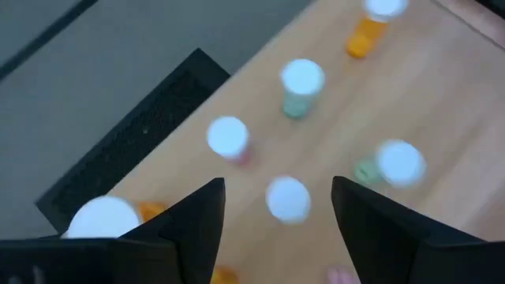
Which has less clearance from the photo's bottom edge, the bottle at (361, 44) or the white cap at (288, 196)? the white cap
If I tell the robot to shift its gripper leftward in the camera frame, will that help it reach the bottle at (361, 44)? no
Would panning the wrist camera slightly left bring the bottle at (361, 44) nearer the image centre? no
